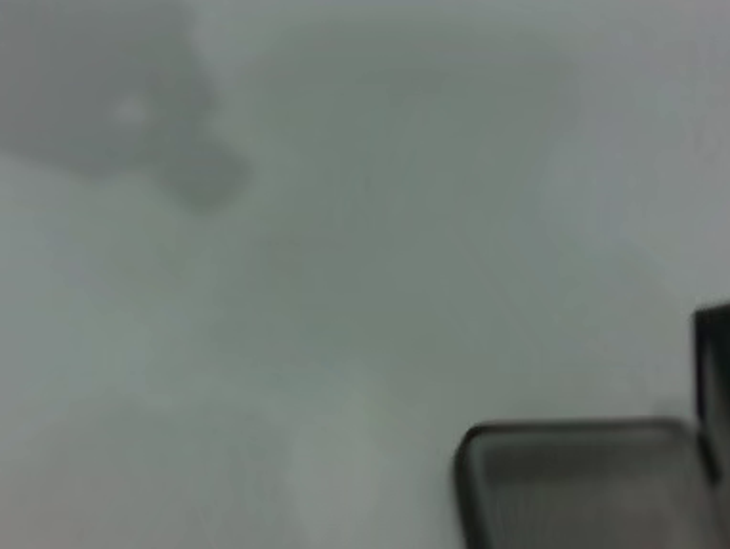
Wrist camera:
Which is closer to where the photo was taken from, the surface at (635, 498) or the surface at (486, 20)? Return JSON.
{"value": "surface at (635, 498)"}
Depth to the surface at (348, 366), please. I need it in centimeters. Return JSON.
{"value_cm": 31.8}
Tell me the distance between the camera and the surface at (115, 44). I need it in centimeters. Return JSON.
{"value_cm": 36.0}
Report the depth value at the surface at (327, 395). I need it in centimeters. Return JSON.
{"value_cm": 31.2}
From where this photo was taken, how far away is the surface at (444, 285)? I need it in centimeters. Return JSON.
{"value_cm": 34.0}
